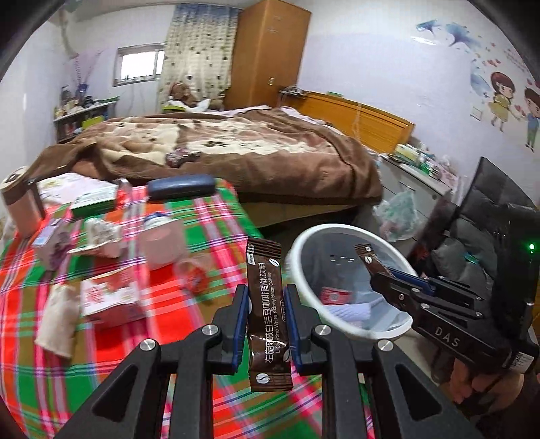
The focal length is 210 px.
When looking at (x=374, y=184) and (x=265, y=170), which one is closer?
(x=265, y=170)

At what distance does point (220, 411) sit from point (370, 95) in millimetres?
1864

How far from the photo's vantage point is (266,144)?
1.02 metres

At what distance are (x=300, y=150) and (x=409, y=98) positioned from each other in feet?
3.23

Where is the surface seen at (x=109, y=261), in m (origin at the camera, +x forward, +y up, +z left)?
(0.229, -0.034, 0.222)

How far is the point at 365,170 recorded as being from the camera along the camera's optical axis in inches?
37.44

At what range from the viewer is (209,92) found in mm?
2084

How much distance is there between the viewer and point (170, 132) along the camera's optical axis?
3.092 ft

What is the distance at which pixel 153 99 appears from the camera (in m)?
1.83

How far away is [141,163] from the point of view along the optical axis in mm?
602

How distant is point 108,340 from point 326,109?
6.444 ft

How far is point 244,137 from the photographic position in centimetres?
106.4

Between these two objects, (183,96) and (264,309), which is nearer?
(264,309)

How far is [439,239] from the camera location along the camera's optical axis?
1.984 ft

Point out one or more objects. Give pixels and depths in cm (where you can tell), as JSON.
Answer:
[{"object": "bed", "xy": [219, 145], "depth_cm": 87.0}, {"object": "pink jar", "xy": [162, 240], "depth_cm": 23.2}, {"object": "black chair", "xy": [486, 209]}, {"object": "brown coffee sachet", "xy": [268, 314], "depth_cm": 10.7}, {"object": "dark glasses case", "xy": [182, 186]}, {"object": "plaid tablecloth", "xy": [209, 223], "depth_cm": 32.9}]

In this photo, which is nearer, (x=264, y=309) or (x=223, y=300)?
(x=264, y=309)

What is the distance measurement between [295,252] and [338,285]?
167mm

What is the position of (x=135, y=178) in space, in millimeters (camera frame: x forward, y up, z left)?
(508, 174, 391)
